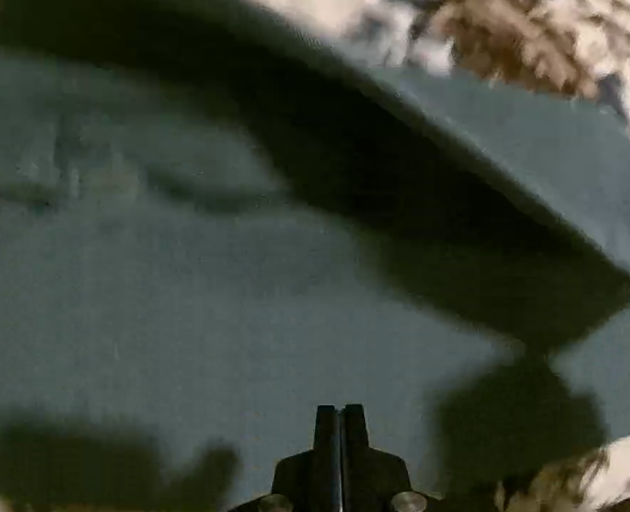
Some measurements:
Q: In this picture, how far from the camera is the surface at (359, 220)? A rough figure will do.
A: The distance between the lens and the surface at (359, 220) is 22cm.
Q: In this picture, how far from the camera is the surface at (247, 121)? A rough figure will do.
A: The distance between the lens and the surface at (247, 121) is 21cm.
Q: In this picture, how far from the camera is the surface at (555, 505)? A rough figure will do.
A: The distance between the lens and the surface at (555, 505) is 21cm.
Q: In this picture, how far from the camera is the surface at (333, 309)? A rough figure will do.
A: The distance between the lens and the surface at (333, 309) is 21cm.
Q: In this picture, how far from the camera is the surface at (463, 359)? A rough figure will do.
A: The distance between the lens and the surface at (463, 359) is 22cm.
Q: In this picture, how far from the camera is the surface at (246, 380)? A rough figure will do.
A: The distance between the lens and the surface at (246, 380) is 20cm.
